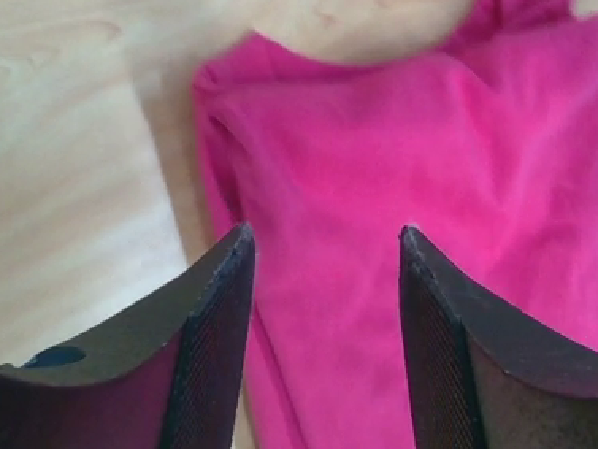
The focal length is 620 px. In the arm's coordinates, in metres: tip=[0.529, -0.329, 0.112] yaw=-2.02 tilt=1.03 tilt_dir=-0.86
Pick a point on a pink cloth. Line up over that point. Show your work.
Pink cloth: at (494, 140)
Spot straight below the gripper: (186, 229)
Offset right in the image ≈ 0.127 m
Offset up in the image ≈ 0.038 m
Image right, in the arm's axes = (cos(yaw), sin(yaw)) = (cos(-2.02), sin(-2.02)) = (-0.434, -0.901)
Image up, in the arm's axes = (-sin(yaw), cos(yaw)) = (0.901, -0.434)
Move = offset right × image right + offset up × image up = 0.127 × (-0.434, -0.901) + 0.038 × (0.901, -0.434) = (-0.021, -0.131) m
Goal = tip + move = (0.529, -0.329) + (-0.021, -0.131) = (0.508, -0.460) m
Distance to move = √((-0.021)² + (-0.131)²) = 0.133 m
Lined up before the move (within 0.02 m)? 0.133 ≥ 0.02, so no
